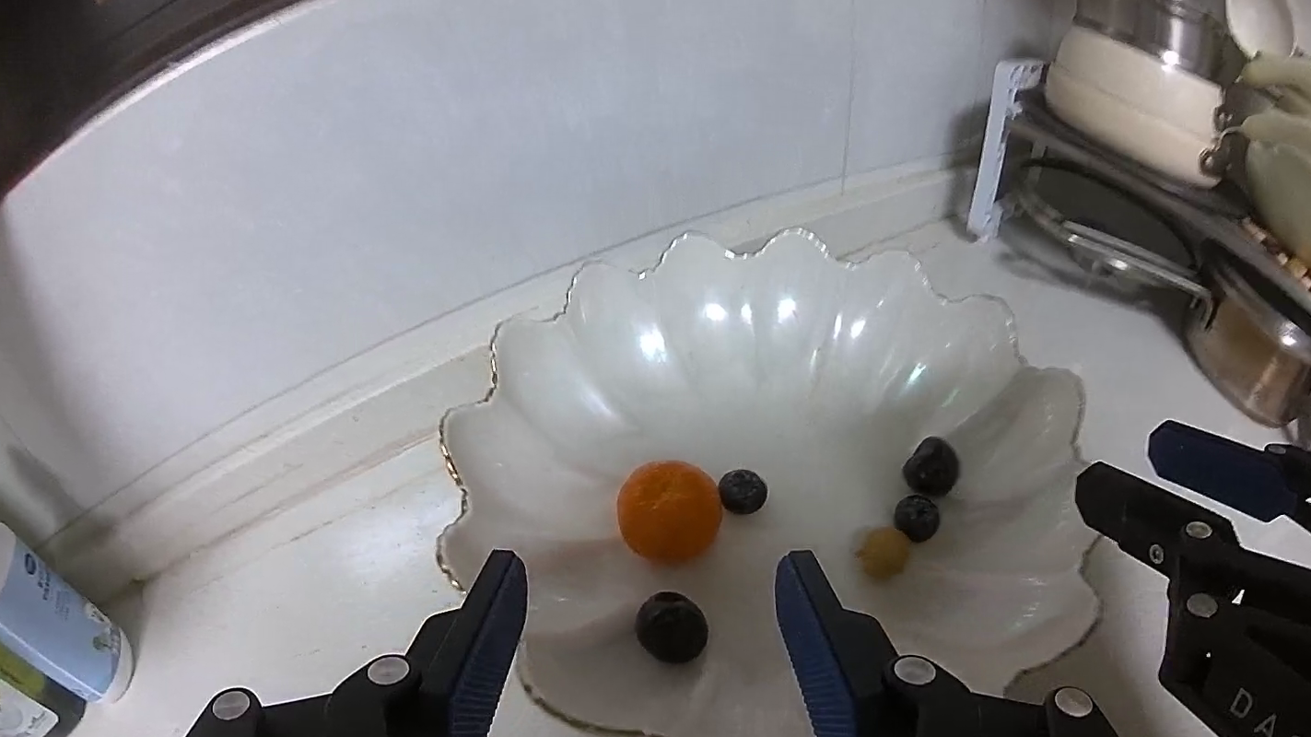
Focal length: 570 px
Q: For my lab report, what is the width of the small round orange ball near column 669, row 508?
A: 4.4 cm
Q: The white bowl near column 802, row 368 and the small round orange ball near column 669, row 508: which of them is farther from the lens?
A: the white bowl
